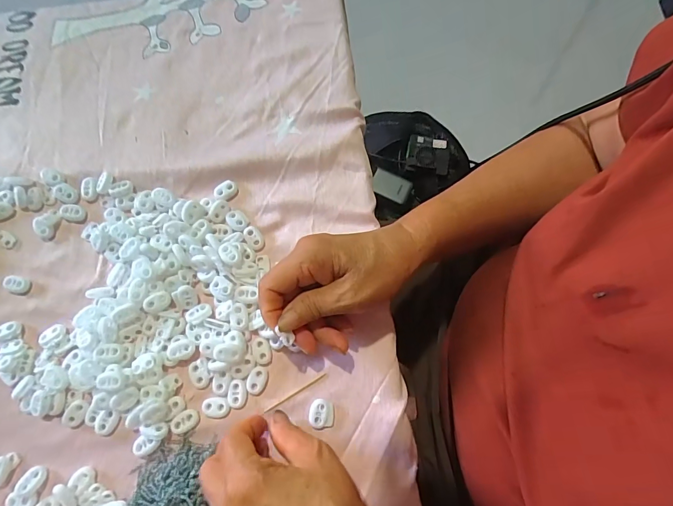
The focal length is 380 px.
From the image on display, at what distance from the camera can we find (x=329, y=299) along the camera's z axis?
27.3cm

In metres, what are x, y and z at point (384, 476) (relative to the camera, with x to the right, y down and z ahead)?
(0.037, 0.174, 0.294)

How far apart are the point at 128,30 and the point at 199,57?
8.9 centimetres

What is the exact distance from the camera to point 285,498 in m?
0.220

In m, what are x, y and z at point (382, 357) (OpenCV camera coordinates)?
(0.039, 0.089, 0.320)

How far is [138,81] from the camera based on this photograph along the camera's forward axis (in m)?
0.392

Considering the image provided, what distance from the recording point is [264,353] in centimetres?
31.9

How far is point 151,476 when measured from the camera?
0.967 feet

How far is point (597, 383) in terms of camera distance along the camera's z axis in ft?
0.688

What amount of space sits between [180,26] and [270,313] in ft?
1.102

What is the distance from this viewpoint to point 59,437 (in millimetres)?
311

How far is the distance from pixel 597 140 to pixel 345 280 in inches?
10.01

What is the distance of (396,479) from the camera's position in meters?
0.294

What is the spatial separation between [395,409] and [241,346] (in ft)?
0.448

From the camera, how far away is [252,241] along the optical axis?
1.123 feet

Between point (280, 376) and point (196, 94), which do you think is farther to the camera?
point (196, 94)

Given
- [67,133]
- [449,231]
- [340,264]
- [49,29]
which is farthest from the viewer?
[49,29]

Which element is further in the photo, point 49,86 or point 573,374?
point 49,86

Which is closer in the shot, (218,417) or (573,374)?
(573,374)

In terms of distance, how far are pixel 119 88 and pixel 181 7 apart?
4.57 inches

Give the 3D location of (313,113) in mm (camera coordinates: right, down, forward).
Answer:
(-23, -139, 375)

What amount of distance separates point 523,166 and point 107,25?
458 millimetres

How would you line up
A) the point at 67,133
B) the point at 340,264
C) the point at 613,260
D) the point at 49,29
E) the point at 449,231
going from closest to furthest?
the point at 613,260, the point at 340,264, the point at 449,231, the point at 67,133, the point at 49,29
